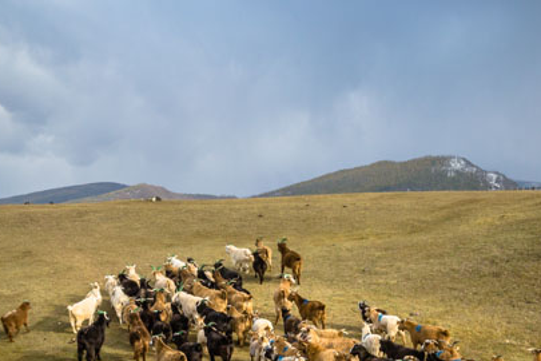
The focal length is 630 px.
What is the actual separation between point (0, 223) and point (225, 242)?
1734cm

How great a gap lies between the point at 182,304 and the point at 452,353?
9.50 meters

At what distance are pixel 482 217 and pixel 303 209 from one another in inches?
529

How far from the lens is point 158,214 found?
47573mm

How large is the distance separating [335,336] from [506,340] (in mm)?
6094

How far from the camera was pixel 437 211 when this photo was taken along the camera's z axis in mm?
44729

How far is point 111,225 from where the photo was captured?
44.2 m

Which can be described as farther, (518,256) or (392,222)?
(392,222)

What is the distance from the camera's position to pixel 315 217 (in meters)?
44.7

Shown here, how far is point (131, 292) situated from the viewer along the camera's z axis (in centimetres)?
2423

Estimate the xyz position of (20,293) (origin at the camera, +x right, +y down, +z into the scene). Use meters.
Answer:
(-10.19, 4.64, 25.72)

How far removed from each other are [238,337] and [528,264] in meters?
15.0

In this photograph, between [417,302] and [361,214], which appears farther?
[361,214]

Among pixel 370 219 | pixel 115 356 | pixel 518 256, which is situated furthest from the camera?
pixel 370 219

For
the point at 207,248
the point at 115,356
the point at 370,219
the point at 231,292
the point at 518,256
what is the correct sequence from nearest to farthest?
the point at 115,356
the point at 231,292
the point at 518,256
the point at 207,248
the point at 370,219

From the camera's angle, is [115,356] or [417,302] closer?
[115,356]

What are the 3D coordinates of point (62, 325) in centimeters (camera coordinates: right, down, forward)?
(-716, 501, 2161)

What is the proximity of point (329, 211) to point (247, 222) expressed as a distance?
633 centimetres

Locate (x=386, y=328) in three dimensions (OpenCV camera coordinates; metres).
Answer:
(3.76, 4.79, 20.16)

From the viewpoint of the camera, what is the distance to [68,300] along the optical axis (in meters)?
24.7

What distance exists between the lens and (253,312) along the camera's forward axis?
72.4ft

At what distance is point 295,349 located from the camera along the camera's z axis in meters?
17.0

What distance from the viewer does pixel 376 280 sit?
28.1 m
